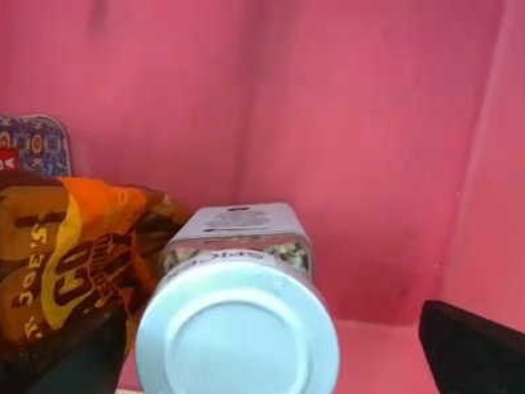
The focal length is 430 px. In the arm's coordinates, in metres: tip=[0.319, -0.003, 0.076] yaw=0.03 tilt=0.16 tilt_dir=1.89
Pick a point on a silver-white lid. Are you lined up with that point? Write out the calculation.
Silver-white lid: pixel (234, 349)
Spot straight below the gripper: (274, 318)
Error right in the image ≈ -0.009 m
Error up in the image ≈ 0.001 m
Image right, in the arm's axes = (cos(yaw), sin(yaw)) = (cos(0.03), sin(0.03)) = (1.000, 0.030)
Image up, in the arm's axes = (-sin(yaw), cos(yaw)) = (-0.030, 1.000)
Move = error right · image right + error up · image up = -0.009 · (1.000, 0.030) + 0.001 · (-0.030, 1.000) = (-0.009, 0.001) m
New position = tip + move = (0.319, -0.003) + (-0.009, 0.001) = (0.310, -0.002) m
Distance to move = √((-0.009)² + 0.001²) = 0.009 m
Lined up (within 0.02 m)? 0.009 < 0.02, so yes
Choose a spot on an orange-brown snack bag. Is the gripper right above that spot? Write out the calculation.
Orange-brown snack bag: pixel (60, 260)
Spot straight below the gripper: (274, 318)
Error right in the image ≈ -0.055 m
Error up in the image ≈ 0.016 m
Image right, in the arm's axes = (cos(yaw), sin(yaw)) = (cos(0.03), sin(0.03)) = (1.000, 0.030)
Image up, in the arm's axes = (-sin(yaw), cos(yaw)) = (-0.030, 1.000)
Move = error right · image right + error up · image up = -0.055 · (1.000, 0.030) + 0.016 · (-0.030, 1.000) = (-0.055, 0.014) m
New position = tip + move = (0.319, -0.003) + (-0.055, 0.014) = (0.264, 0.011) m
Distance to move = √((-0.055)² + 0.014²) = 0.057 m
Lined up (within 0.02 m)? 0.057 ≥ 0.02, so no
